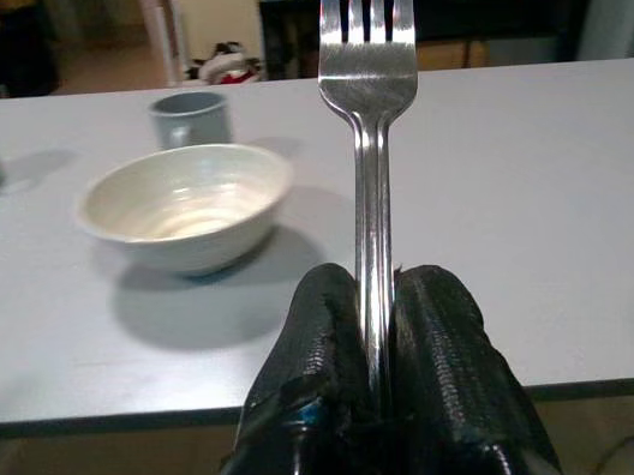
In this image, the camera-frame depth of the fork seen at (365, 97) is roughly 11.7 cm.
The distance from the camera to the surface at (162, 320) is 32.6 cm.
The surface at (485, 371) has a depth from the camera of 6.2 cm.
